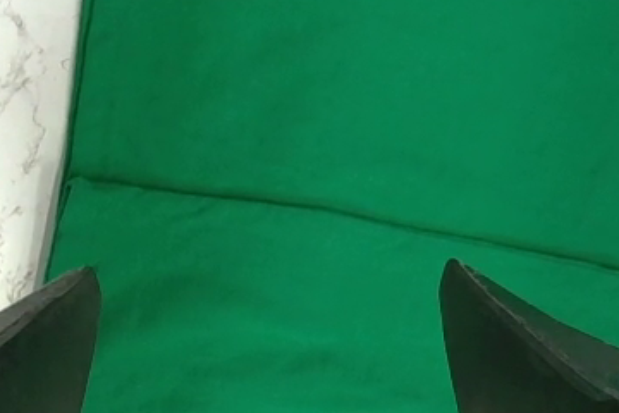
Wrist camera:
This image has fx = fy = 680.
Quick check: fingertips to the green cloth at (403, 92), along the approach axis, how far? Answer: 19.0 cm
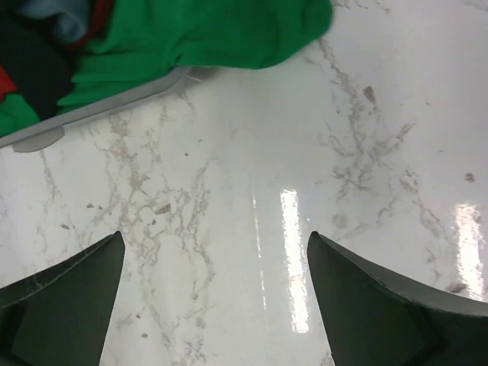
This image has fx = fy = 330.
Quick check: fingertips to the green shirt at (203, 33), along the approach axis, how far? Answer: 14.7 cm
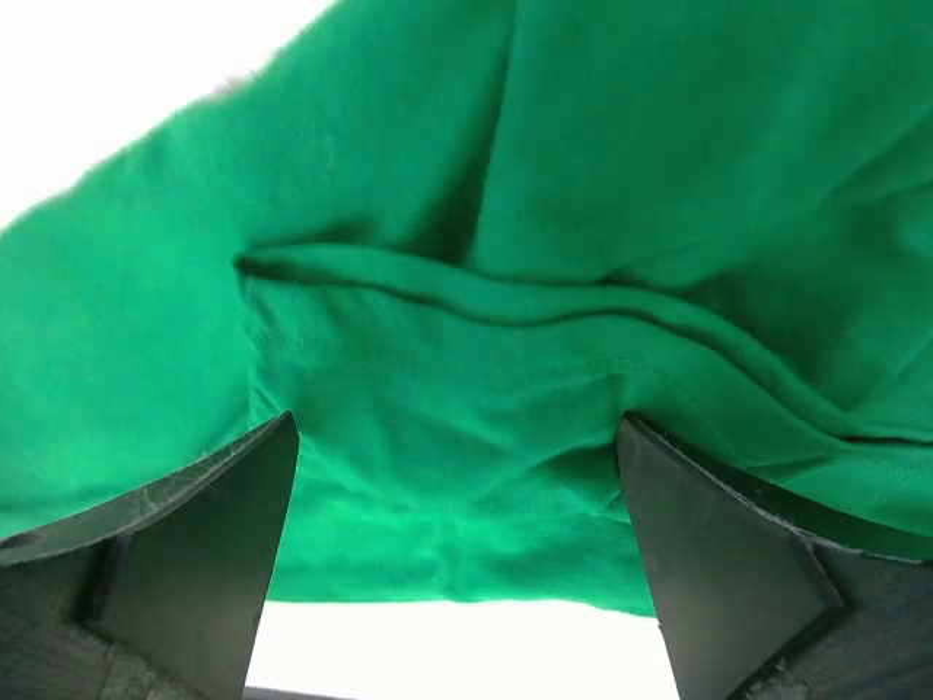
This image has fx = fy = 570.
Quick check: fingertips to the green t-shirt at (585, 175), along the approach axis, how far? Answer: 2.0 cm
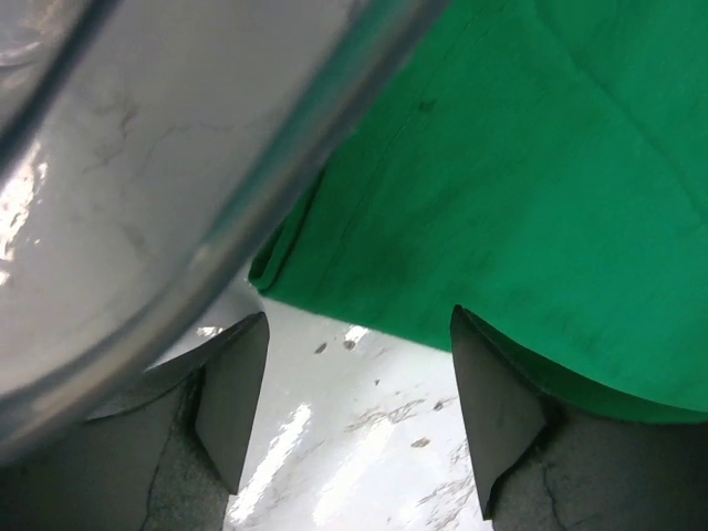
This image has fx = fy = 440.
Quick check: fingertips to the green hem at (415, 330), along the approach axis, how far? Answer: 1.4 cm
